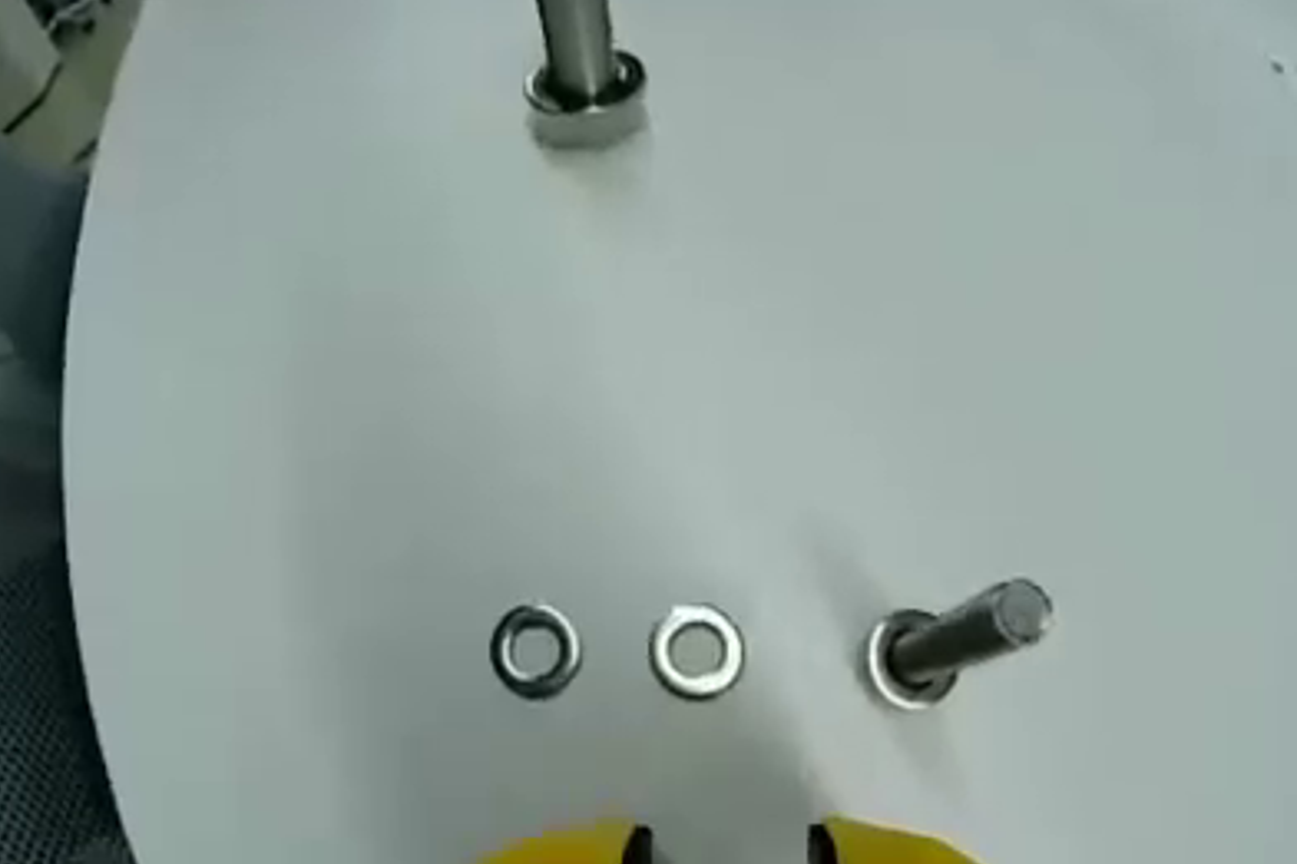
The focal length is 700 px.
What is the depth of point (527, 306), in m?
0.168
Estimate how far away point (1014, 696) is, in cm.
13.7
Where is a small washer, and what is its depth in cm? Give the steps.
Pixel: (689, 617)
Edges: (696, 607), (696, 700)
Span in pixels = 700 - 607 = 93 px
True span: about 1.9 cm
Distance = focal length * true span / span in pixels = 700 * 1.9 / 93 = 14.3 cm
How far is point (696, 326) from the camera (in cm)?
16.5
